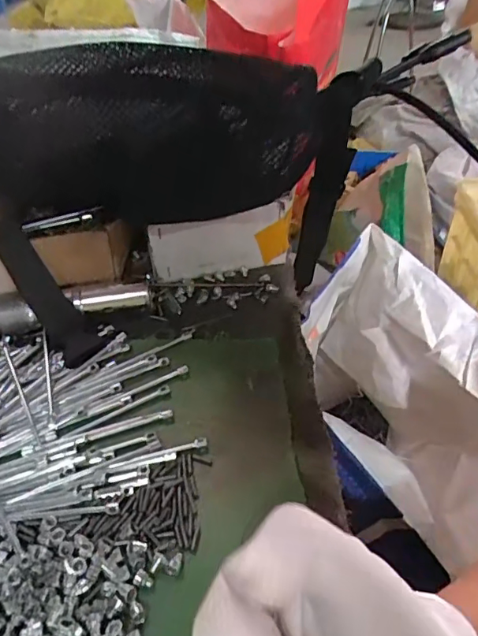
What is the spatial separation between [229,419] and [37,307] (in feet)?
0.532

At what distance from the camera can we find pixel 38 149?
14.76 inches

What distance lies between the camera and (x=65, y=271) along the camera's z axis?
1.267ft

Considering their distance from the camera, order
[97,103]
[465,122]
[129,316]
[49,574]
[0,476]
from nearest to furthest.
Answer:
[49,574], [0,476], [97,103], [129,316], [465,122]

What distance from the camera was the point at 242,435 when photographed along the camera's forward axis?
0.314 meters

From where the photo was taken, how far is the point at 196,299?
1.366ft

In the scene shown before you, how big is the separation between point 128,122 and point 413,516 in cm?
47.1

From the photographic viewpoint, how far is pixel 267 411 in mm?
325

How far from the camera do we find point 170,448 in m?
0.304

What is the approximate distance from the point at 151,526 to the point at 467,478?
429 millimetres

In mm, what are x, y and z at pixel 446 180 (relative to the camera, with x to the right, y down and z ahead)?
(511, -338, 1217)

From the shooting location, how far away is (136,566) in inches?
9.99

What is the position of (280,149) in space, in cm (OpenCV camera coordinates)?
(3.1, -12.7, 36.8)

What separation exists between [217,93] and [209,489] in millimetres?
250

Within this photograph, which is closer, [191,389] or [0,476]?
[0,476]

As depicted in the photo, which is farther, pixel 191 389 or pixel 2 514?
pixel 191 389

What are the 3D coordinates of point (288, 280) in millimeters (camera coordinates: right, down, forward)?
(43, -34, 436)

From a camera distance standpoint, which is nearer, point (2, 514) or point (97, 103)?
point (2, 514)

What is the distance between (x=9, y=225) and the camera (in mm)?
354

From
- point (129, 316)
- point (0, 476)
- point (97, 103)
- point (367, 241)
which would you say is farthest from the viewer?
point (367, 241)

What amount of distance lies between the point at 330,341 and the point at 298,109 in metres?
0.424

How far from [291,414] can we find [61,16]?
1915 millimetres

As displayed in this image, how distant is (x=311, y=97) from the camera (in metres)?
0.318
